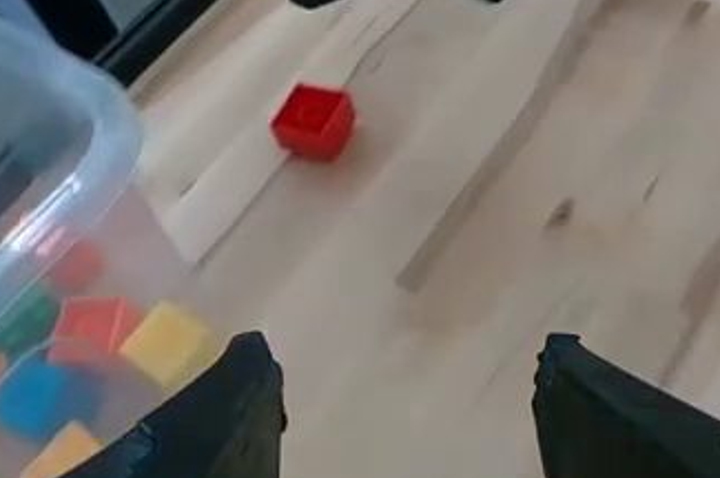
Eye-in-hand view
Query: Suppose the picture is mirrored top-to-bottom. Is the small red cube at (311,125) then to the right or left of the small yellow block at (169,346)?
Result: Right
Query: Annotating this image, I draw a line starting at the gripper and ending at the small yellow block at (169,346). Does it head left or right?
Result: Left
